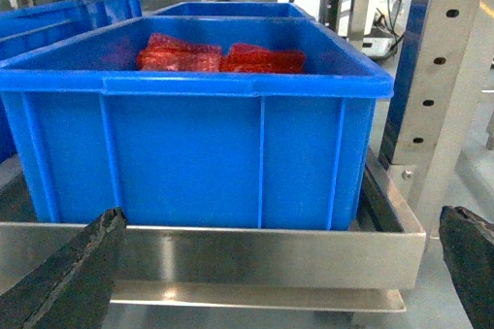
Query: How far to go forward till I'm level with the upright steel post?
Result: about 32.6 cm
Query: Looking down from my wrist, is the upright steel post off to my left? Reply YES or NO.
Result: NO
